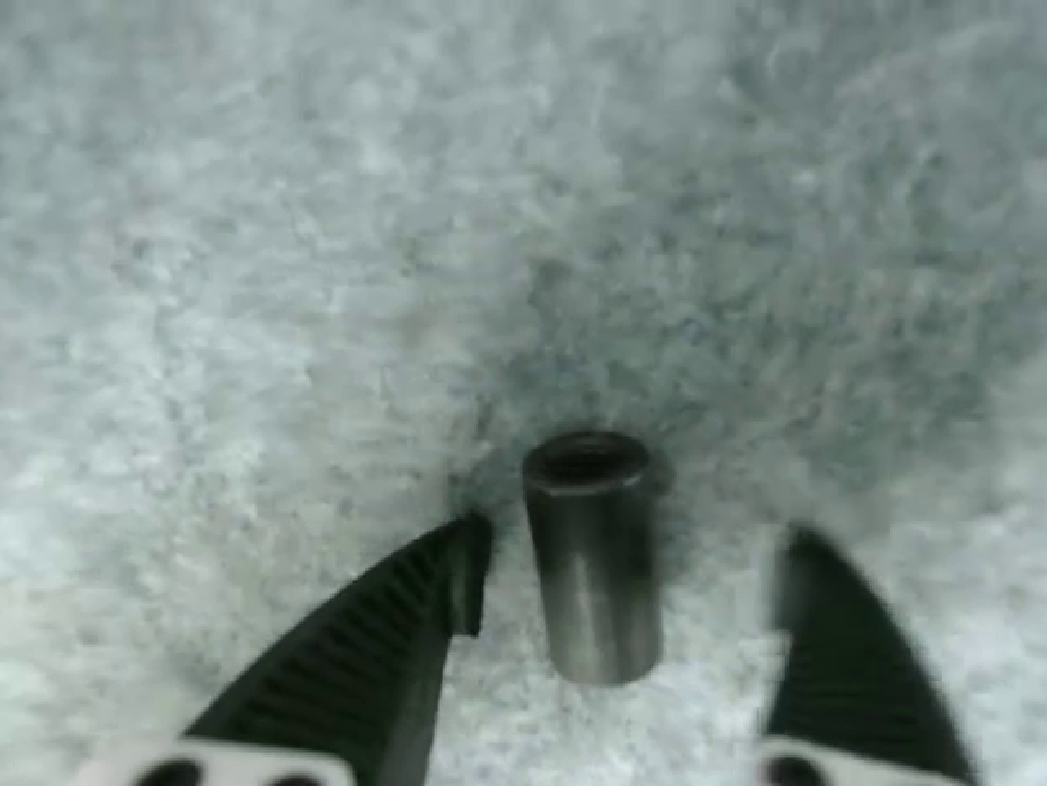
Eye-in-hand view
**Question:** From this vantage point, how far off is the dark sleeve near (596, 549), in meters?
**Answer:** Looks like 0.095 m.

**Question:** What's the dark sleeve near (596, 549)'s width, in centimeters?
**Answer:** About 1.6 cm.

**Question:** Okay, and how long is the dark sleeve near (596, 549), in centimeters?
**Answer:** I make the dark sleeve near (596, 549) about 3.7 cm.

